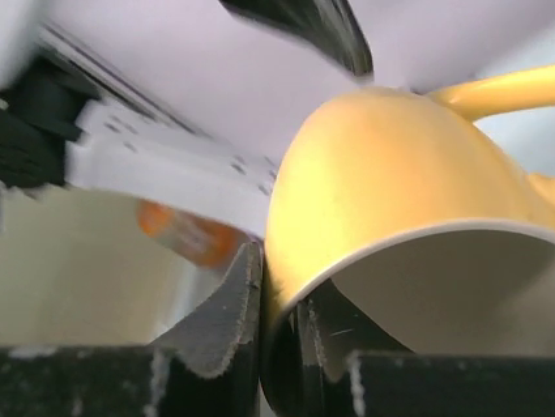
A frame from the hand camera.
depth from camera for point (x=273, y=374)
10.9 centimeters
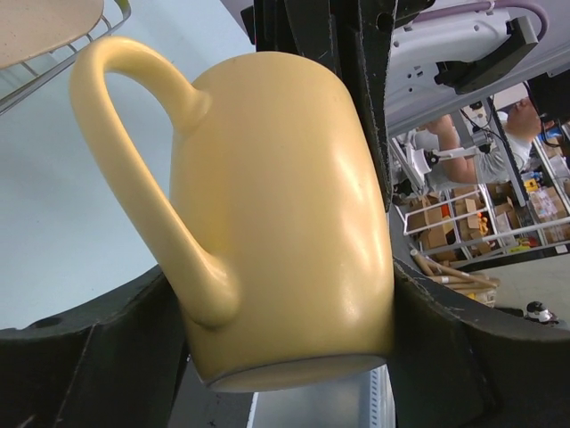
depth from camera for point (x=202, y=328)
9.0 centimeters
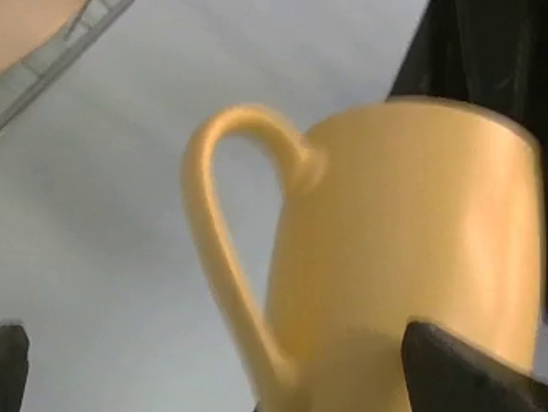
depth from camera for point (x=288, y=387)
16.1 centimeters
